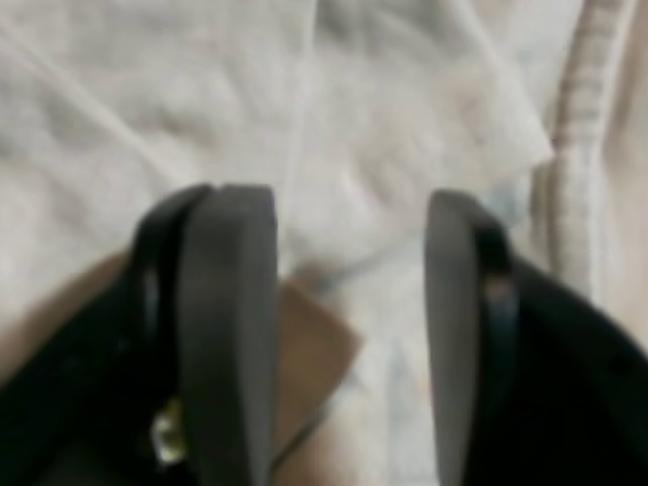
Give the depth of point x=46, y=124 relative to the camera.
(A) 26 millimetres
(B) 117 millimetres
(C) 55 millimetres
(B) 117 millimetres
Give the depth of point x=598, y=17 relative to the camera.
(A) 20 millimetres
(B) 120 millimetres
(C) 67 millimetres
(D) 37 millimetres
(B) 120 millimetres
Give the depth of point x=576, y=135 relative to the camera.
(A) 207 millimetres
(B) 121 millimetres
(B) 121 millimetres
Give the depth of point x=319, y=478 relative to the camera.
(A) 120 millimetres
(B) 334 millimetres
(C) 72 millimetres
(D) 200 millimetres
(A) 120 millimetres
